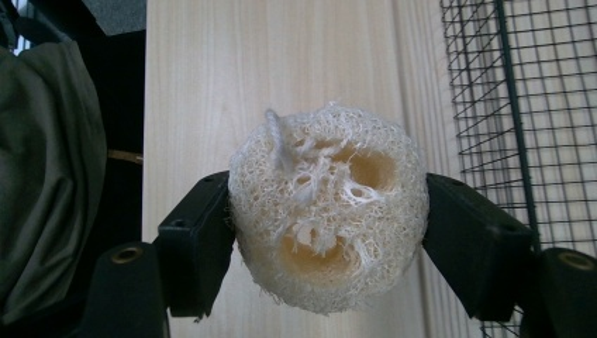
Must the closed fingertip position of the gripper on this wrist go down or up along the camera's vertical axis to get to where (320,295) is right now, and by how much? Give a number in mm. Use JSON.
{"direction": "down", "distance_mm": 23}

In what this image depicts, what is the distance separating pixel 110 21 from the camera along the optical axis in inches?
37.41

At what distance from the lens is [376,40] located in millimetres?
242

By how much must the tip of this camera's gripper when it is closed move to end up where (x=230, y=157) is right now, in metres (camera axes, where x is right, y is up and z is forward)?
(-0.062, 0.018, 0.128)

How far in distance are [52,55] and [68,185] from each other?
0.170 meters

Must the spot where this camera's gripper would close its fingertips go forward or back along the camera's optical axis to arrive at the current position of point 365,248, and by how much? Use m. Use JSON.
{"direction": "back", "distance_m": 0.038}

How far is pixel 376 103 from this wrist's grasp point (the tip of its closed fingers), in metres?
0.146

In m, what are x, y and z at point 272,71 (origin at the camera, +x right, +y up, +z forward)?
(-0.020, 0.080, 0.248)

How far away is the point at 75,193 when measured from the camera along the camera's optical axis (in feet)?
1.031

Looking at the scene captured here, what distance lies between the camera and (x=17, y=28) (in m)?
0.870

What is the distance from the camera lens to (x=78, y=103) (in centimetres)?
34.2

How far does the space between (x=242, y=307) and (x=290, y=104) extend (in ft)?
0.515

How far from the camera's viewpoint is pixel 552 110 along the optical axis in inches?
8.59

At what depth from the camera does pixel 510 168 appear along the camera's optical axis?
21.5 centimetres

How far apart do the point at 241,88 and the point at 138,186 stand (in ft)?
0.651

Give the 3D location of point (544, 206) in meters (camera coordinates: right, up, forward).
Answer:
(0.171, -0.025, 0.210)

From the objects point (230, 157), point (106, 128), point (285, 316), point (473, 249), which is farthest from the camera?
point (106, 128)

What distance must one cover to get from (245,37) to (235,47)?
12mm

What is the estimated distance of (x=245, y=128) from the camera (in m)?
0.242

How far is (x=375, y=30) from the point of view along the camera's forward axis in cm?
24.4

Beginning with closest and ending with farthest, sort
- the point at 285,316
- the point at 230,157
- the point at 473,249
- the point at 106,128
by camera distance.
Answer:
the point at 473,249 < the point at 285,316 < the point at 230,157 < the point at 106,128

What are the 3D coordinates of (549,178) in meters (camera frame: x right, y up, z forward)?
(0.177, -0.006, 0.212)

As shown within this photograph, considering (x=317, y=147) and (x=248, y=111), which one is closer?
(x=317, y=147)

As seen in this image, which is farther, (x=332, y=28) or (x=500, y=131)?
(x=332, y=28)

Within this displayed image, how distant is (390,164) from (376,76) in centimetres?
18.4
